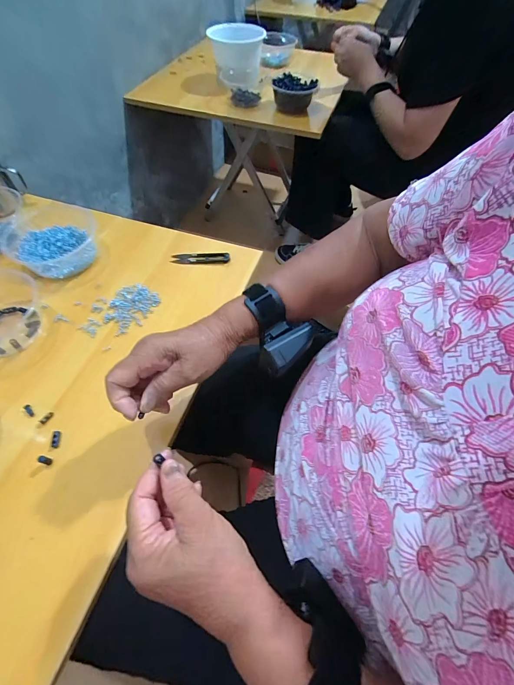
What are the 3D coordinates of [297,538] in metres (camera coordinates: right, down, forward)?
(0.038, 0.181, 0.284)

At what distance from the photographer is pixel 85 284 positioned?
20.08 inches

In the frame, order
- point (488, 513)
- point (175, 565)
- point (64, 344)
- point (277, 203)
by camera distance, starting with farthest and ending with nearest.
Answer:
point (277, 203) → point (64, 344) → point (175, 565) → point (488, 513)

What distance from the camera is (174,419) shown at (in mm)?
396

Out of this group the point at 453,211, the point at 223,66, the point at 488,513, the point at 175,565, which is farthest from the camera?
the point at 223,66

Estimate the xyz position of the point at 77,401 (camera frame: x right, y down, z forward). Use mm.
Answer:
(-238, 78, 406)

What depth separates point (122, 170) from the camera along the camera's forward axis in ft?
3.276

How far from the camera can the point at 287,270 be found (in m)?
0.337

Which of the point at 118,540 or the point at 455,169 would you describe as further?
the point at 118,540

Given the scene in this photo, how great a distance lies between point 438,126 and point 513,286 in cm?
73.4

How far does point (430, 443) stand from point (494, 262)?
0.386ft

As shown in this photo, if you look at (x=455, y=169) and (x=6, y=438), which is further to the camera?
(x=6, y=438)

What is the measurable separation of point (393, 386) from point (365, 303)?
76 millimetres

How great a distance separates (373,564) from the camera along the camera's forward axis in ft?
0.634

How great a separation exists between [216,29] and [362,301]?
1037 mm

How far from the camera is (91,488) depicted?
357 mm

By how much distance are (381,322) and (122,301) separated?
0.403 m

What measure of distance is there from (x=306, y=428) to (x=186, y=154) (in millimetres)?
1373

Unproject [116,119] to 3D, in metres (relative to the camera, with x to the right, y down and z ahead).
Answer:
(-0.418, -0.667, 0.916)

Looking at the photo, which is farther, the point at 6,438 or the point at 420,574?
the point at 6,438

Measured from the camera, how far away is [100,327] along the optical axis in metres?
0.466

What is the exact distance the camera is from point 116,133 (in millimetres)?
926

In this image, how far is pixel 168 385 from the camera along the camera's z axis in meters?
0.290
